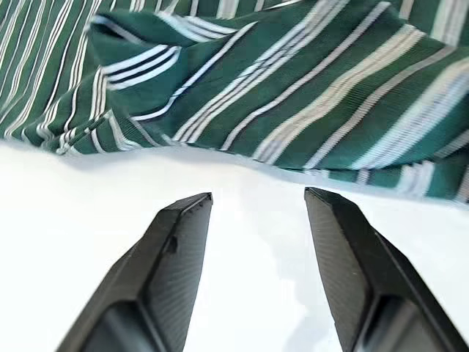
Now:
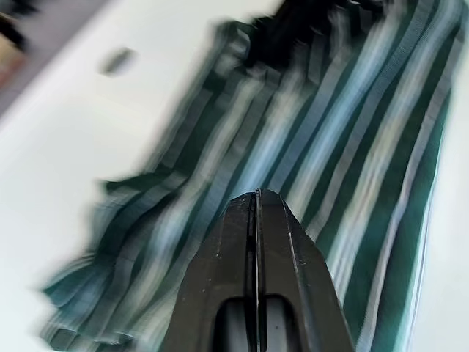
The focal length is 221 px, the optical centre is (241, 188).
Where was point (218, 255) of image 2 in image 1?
on the gripper
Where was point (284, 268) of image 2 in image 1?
on the gripper
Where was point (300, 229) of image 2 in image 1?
on the gripper
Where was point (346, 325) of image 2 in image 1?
on the gripper
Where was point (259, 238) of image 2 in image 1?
on the gripper
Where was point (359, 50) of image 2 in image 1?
out of view
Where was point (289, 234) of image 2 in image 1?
on the gripper
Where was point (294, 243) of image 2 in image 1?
on the gripper
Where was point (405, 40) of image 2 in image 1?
out of view
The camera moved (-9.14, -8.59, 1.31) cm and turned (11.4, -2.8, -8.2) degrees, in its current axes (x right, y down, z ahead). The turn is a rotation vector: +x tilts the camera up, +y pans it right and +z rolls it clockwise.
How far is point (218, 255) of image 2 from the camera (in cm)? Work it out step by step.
Match in image 1: it moves with the camera, so can't triangulate
Depth by eye ≈ 6.0 cm
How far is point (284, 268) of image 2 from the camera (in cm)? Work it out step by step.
Match in image 1: it moves with the camera, so can't triangulate
Depth by eye ≈ 5.6 cm
